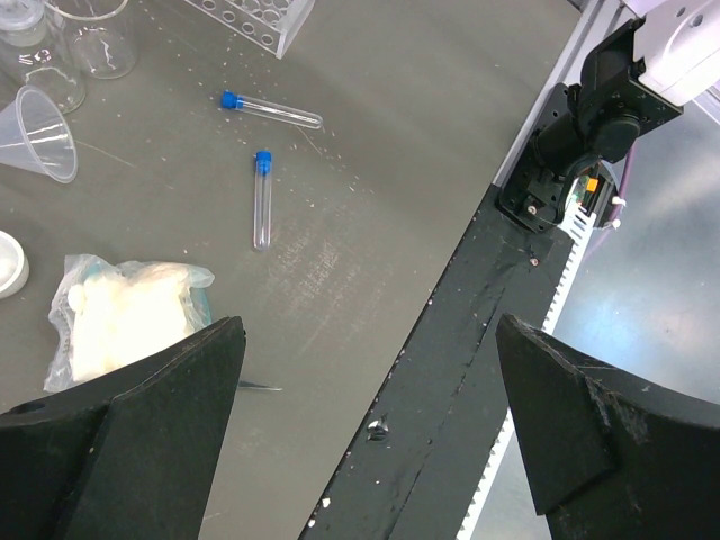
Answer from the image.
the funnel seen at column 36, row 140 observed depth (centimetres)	28.7
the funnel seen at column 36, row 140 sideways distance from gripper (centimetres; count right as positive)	-22.0
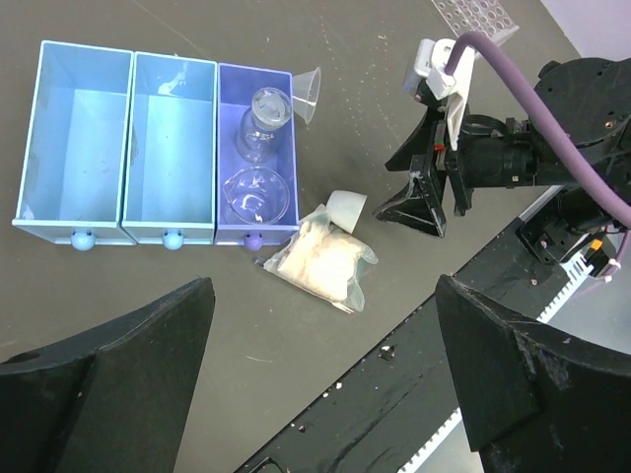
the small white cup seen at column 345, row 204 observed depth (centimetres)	42.2
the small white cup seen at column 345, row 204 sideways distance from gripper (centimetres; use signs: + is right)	+2.4
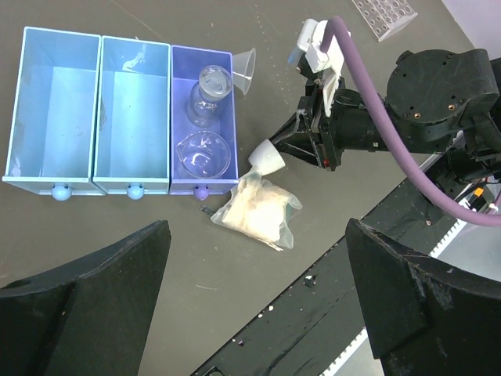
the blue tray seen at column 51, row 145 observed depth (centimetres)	36.3
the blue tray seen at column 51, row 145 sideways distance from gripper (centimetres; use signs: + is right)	-24.7
